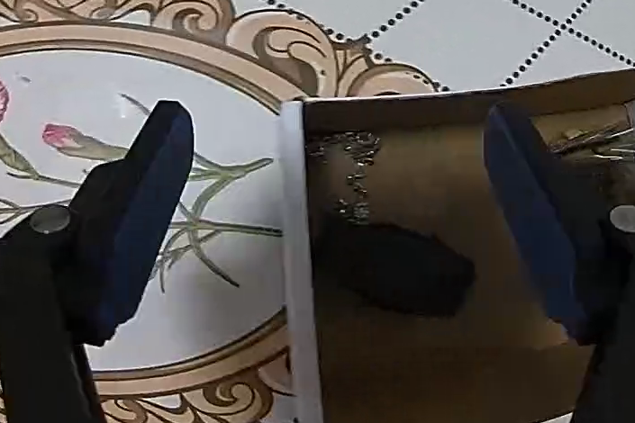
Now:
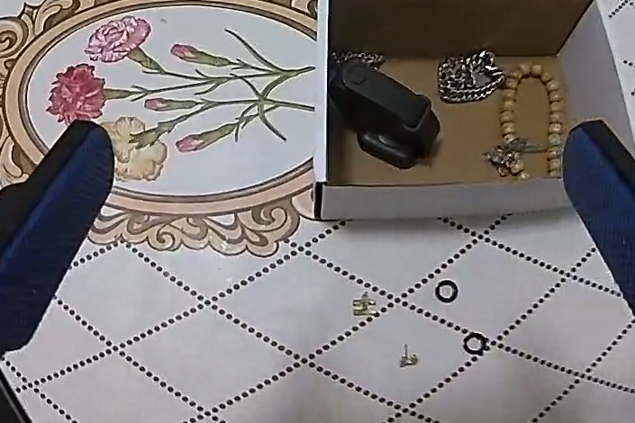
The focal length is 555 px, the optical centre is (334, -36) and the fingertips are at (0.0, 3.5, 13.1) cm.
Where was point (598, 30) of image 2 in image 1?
out of view
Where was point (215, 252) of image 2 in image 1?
out of view
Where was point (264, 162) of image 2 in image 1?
[210, 320]
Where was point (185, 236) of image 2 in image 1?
[117, 422]
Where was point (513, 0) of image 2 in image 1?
[601, 81]
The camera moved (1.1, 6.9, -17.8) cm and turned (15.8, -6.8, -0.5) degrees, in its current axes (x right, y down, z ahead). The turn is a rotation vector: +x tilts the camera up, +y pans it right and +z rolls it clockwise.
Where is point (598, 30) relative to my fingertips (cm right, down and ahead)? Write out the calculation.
In image 1: out of view, so can't triangulate
Depth by eye ≈ 31.9 cm
Right of the camera ≈ 16.6 cm
Down from the camera ≈ 4.1 cm
From the fingertips = (right, down, depth) - fingertips = (16.6, 4.1, 31.9) - (0.0, 3.5, 13.1) = (16.6, 0.6, 18.8) cm
Between the fingers? no
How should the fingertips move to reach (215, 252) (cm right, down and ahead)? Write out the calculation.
In image 1: out of view, so can't triangulate
Depth by eye ≈ 28.4 cm
Right of the camera ≈ -6.9 cm
Down from the camera ≈ 16.6 cm
From the fingertips = (right, down, depth) - fingertips = (-6.9, 16.6, 28.4) - (0.0, 3.5, 13.1) = (-6.9, 13.1, 15.3) cm
Between the fingers? no
